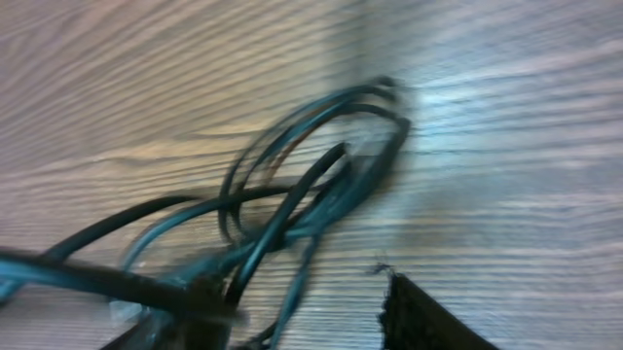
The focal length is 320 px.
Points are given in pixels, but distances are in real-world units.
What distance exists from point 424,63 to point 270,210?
0.121 metres

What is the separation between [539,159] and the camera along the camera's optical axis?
5.95 inches

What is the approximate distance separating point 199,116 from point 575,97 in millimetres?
211

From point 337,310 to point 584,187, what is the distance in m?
0.137

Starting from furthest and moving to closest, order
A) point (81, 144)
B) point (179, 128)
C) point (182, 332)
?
point (81, 144), point (179, 128), point (182, 332)

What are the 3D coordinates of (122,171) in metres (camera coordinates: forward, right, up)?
(0.231, -0.138, 0.001)

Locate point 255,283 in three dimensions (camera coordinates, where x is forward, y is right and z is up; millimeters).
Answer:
(194, -33, -68)

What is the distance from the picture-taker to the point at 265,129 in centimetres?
19.7

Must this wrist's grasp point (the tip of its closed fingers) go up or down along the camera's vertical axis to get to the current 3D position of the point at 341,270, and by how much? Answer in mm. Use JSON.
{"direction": "down", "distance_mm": 20}

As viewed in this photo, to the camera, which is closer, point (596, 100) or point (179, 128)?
point (596, 100)

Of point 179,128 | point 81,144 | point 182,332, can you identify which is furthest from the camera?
point 81,144

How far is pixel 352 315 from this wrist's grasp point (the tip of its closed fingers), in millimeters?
95

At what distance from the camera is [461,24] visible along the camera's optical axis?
16.5 centimetres

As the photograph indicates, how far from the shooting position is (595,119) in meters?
0.145

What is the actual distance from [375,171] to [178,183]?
0.132 metres

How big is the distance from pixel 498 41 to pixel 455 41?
0.021 metres

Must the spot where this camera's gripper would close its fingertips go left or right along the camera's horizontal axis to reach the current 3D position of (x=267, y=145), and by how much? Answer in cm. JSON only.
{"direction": "left", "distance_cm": 2.6}

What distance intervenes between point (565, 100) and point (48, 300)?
0.370 m

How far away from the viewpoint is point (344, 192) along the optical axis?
7.03 inches

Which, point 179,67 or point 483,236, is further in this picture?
point 179,67

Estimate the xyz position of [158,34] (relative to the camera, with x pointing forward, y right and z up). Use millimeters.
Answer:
(227, -109, 101)

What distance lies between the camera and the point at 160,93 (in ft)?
0.735

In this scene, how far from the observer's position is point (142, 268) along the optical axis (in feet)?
0.725

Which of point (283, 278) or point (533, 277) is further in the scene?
point (283, 278)

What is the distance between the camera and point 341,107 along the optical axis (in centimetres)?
18.3

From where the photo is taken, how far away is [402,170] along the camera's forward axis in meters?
0.171

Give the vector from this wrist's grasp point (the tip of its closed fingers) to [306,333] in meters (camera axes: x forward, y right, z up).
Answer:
(0.088, -0.001, -0.059)
